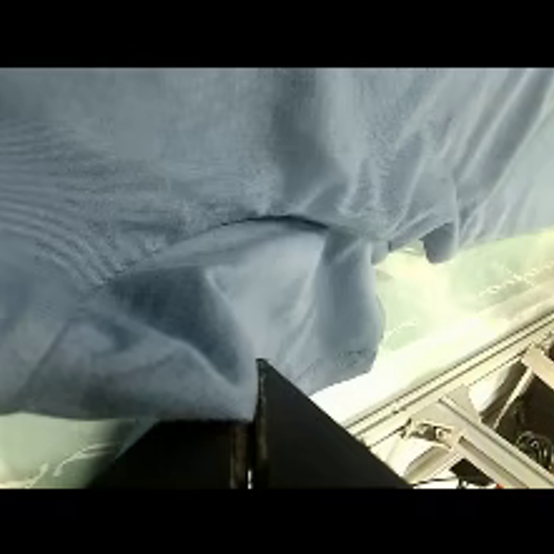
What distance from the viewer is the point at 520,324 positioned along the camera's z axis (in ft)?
1.768

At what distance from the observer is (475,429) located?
20.43 inches

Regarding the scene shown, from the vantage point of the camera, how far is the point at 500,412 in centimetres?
65.3

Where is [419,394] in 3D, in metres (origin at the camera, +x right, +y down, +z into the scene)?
(0.106, 0.087, 0.448)

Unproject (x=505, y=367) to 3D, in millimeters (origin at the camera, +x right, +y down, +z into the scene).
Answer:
(215, 85, 575)

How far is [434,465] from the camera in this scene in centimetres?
55.5

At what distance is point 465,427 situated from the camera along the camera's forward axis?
0.519 m

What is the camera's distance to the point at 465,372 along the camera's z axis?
49.6 centimetres

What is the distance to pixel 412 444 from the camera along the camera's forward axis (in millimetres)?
509

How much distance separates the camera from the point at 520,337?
55.2 cm

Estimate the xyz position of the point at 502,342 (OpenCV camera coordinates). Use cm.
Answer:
(19.4, 5.6, 52.4)

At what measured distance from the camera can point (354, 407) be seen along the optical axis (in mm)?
378
